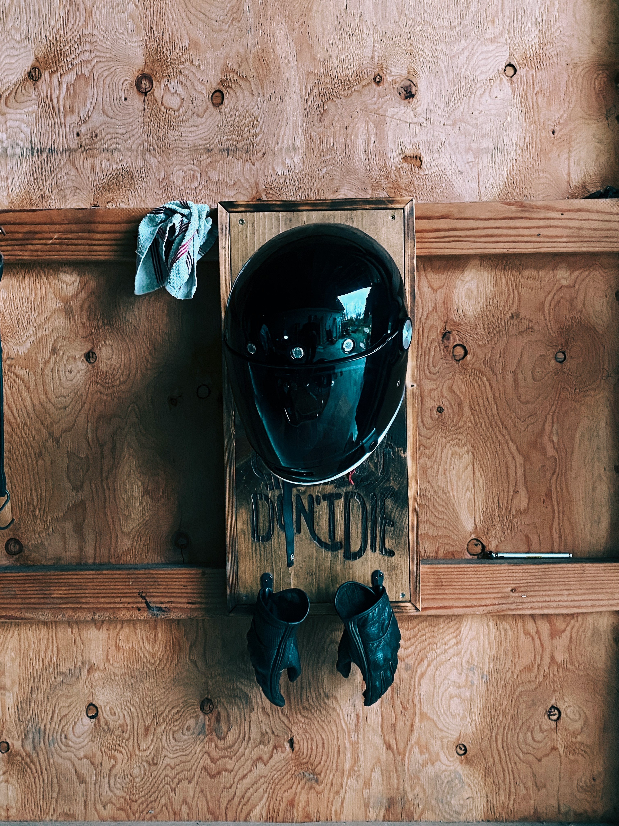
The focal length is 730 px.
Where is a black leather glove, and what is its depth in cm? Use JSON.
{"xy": [368, 635], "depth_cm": 86.2}
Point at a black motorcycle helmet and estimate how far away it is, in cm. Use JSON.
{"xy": [318, 350], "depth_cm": 72.1}
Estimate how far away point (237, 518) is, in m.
0.911
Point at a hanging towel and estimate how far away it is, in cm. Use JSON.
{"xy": [172, 248], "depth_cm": 88.6}
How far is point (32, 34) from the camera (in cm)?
95.3
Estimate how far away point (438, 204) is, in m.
0.920
